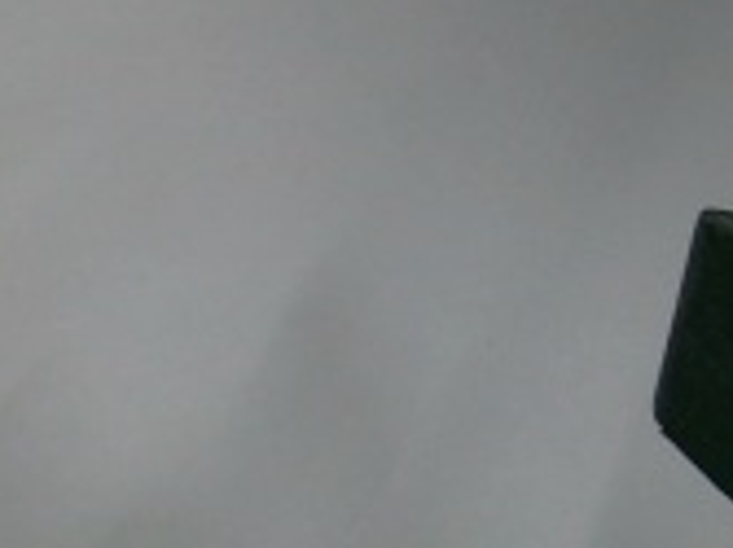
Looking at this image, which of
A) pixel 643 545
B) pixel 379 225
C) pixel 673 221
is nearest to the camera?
pixel 643 545

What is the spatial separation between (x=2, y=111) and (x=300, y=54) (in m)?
0.061

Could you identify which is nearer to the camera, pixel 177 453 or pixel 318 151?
pixel 177 453

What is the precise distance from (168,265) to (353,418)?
0.039m

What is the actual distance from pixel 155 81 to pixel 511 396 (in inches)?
3.38

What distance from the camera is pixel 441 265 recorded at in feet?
0.566

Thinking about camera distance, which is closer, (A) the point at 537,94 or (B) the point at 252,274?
(B) the point at 252,274

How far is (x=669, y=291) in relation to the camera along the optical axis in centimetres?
18.4

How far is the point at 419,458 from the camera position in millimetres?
150

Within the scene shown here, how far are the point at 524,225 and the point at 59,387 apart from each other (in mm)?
90

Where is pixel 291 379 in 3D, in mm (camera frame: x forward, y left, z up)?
(151, 12, -16)

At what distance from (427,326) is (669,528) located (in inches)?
1.81

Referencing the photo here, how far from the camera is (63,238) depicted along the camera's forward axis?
153 millimetres

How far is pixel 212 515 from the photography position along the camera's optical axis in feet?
0.442

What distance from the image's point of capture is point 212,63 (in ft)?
0.610

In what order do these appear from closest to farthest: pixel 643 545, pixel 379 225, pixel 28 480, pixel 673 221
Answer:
1. pixel 28 480
2. pixel 643 545
3. pixel 379 225
4. pixel 673 221

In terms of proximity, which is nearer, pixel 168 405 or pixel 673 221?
pixel 168 405

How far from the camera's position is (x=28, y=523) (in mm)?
126

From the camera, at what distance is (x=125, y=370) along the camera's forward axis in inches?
5.64

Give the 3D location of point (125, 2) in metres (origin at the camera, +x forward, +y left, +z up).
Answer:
(0.189, 0.049, 0.056)

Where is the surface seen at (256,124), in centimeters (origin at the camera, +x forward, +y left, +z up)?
(17.9, 2.1, 2.8)

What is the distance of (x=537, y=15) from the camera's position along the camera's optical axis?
220 millimetres
